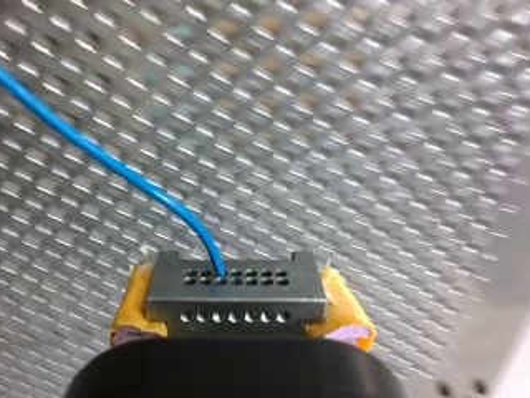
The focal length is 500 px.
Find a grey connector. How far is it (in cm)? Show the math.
Pixel: (236, 291)
Edges: (146, 293), (323, 293)
Apparent span = 323 − 146 = 177 px
Real span ≈ 4.0 cm
Distance = focal length × real span / apparent span = 500 × 4.0 / 177 = 11.3 cm
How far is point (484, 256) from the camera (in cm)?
32.4
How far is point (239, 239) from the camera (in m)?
0.31
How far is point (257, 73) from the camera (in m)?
0.24
